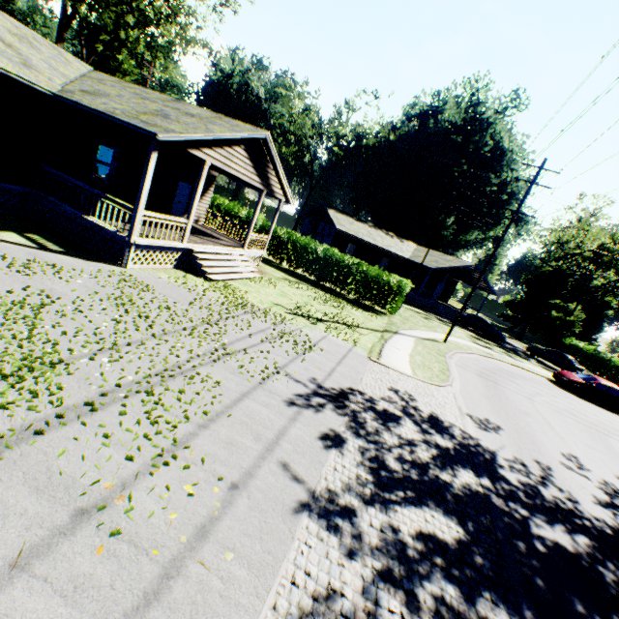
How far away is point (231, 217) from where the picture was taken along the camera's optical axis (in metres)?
24.5

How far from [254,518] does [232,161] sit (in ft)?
43.3

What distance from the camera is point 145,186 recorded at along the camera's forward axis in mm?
10023

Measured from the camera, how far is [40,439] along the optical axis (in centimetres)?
400

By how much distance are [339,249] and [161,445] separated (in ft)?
104

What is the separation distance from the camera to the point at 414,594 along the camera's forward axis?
13.0 ft

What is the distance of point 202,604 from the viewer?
10.2 feet

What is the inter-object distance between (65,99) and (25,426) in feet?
35.5

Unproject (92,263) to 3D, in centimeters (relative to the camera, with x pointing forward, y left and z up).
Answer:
(1005, 705, 149)

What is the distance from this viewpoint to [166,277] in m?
11.6

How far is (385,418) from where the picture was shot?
26.2 feet

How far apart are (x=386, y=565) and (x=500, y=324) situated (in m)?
69.9

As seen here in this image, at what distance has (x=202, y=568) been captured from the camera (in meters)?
3.38

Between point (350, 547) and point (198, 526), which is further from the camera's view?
point (350, 547)

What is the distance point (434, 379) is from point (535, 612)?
8.27 metres

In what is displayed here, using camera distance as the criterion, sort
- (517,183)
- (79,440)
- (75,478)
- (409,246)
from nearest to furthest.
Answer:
(75,478), (79,440), (409,246), (517,183)

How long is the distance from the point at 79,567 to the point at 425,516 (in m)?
4.87

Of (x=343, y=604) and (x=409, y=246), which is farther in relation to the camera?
(x=409, y=246)

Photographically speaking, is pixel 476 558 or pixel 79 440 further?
pixel 476 558

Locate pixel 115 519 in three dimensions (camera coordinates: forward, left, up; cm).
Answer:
(349, 219, -237)

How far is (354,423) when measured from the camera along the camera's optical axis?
7.26m

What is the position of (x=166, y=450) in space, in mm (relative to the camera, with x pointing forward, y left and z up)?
(4598, 2119, -2090)

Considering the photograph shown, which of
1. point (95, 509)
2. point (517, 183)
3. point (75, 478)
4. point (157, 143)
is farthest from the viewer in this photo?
point (517, 183)
